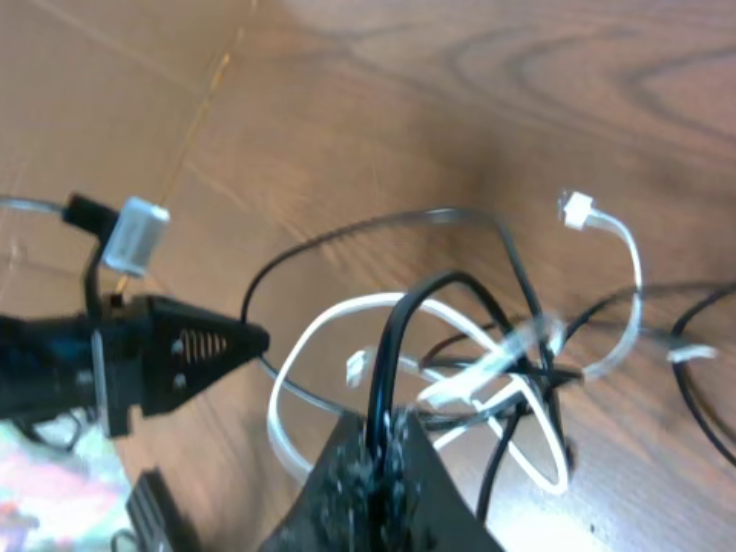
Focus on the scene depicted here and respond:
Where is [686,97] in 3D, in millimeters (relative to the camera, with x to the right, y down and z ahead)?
(229, -129, 356)

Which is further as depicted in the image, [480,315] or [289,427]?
[289,427]

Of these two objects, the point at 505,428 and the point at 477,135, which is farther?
the point at 477,135

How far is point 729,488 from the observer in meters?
0.29

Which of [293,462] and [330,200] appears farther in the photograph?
[330,200]

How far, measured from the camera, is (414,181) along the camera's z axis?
0.51m

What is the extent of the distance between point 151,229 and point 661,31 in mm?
397

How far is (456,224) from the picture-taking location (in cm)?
46.2

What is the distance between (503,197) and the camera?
1.429 ft

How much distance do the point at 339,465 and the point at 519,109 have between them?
0.44m

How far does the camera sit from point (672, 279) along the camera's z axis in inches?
13.10

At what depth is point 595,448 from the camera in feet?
1.11

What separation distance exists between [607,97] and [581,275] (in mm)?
147

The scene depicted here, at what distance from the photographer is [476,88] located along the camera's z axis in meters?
0.49

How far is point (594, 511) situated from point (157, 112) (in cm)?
85.4

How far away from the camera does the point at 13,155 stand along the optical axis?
2.466ft

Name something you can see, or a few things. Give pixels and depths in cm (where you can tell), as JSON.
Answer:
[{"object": "small white plug", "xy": [578, 207], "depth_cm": 38.8}, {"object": "white cable", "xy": [351, 304]}]

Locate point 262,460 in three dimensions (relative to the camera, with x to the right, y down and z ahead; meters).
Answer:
(-0.117, 0.207, 0.555)
